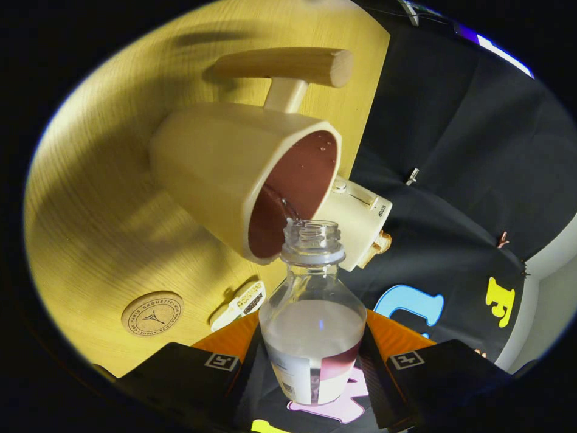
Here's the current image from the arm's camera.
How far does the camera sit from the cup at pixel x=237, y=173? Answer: 5.8 cm
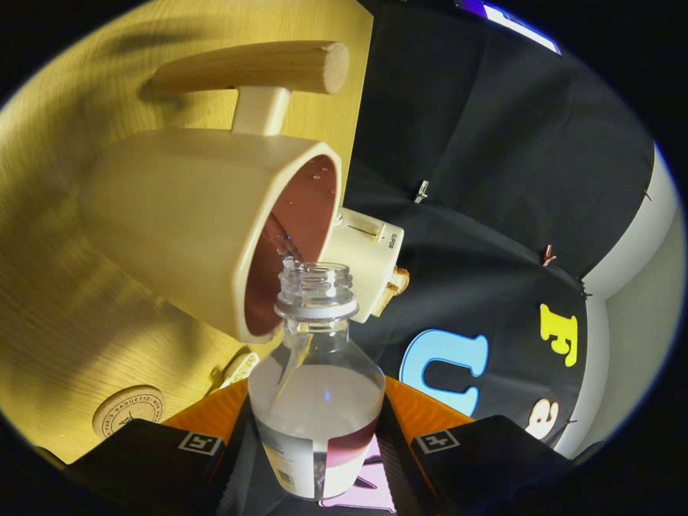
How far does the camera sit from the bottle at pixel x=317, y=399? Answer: 8.2 cm
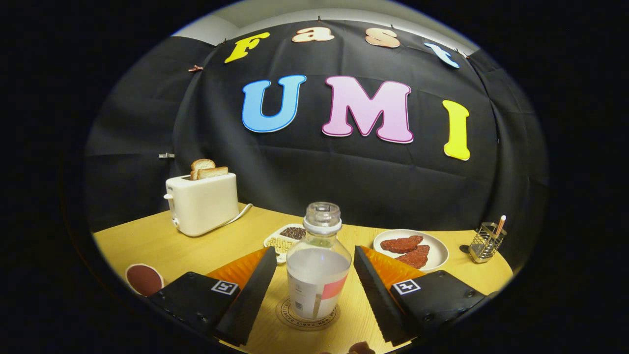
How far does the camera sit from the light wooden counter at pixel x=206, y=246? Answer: 29.0 cm
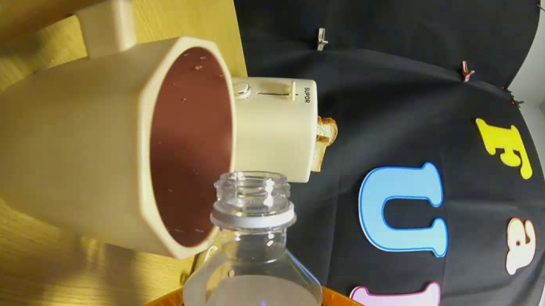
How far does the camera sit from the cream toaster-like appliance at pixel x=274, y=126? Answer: 36.4 cm
